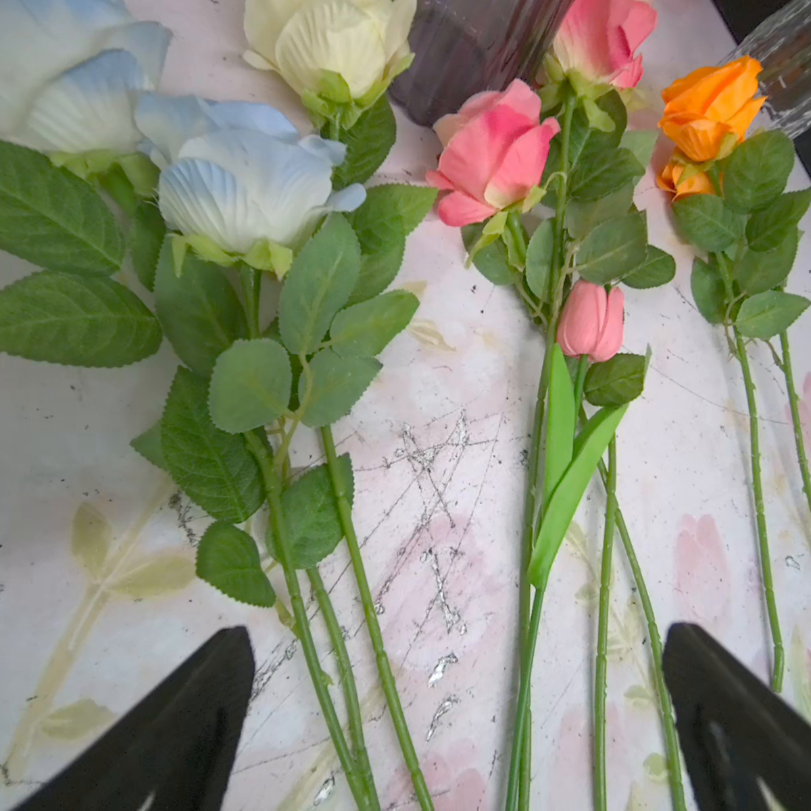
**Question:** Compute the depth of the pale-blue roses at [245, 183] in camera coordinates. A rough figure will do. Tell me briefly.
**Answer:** Approximately 6 in.

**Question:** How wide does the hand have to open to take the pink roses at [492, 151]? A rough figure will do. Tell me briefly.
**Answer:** 2 in or so.

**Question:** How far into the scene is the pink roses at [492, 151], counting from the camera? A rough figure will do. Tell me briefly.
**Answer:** Around 9 in.

